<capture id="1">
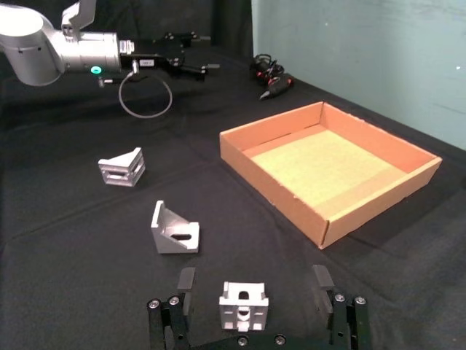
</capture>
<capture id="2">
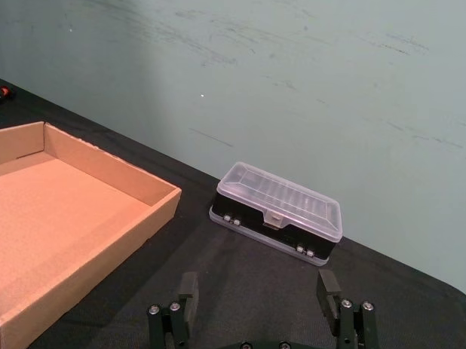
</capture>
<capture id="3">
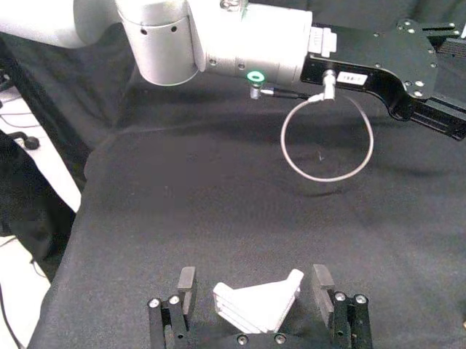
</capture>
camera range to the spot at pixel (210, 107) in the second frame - 0.718 m
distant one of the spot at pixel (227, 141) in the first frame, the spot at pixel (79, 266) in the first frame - the spot at pixel (227, 141) in the first frame
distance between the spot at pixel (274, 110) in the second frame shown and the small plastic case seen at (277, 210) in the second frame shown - 0.374 m
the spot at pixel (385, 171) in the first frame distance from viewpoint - 0.396 m
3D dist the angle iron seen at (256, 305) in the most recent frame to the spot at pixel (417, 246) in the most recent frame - 0.152 m
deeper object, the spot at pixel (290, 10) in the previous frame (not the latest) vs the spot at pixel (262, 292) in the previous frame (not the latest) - the spot at pixel (290, 10) in the previous frame (not the latest)
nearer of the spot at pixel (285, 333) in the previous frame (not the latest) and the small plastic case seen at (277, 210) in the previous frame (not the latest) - the spot at pixel (285, 333) in the previous frame (not the latest)
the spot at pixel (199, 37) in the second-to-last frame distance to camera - 0.669 m
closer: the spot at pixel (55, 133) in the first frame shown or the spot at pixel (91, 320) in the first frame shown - the spot at pixel (91, 320) in the first frame shown
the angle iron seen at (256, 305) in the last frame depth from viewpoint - 0.164 m
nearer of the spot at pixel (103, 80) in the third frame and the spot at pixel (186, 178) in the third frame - the spot at pixel (186, 178) in the third frame
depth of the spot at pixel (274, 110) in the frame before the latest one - 0.667 m
